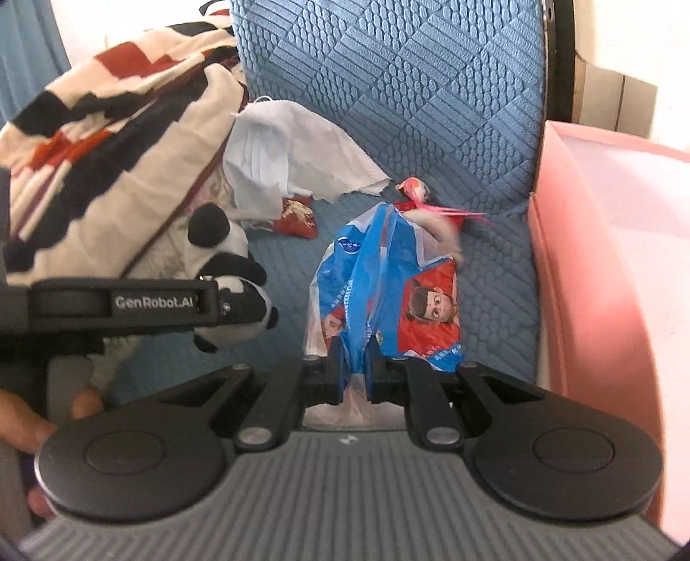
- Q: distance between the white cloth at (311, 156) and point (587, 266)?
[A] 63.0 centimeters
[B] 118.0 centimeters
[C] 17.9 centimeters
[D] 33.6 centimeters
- D
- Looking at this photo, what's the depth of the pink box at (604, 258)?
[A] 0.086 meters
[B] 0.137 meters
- B
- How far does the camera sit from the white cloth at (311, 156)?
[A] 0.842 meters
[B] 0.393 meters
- B
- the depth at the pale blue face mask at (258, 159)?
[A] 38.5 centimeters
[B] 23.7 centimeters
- A
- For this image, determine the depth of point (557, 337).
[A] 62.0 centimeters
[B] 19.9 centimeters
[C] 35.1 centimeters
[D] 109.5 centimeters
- B
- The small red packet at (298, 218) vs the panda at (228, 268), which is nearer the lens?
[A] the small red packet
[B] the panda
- B
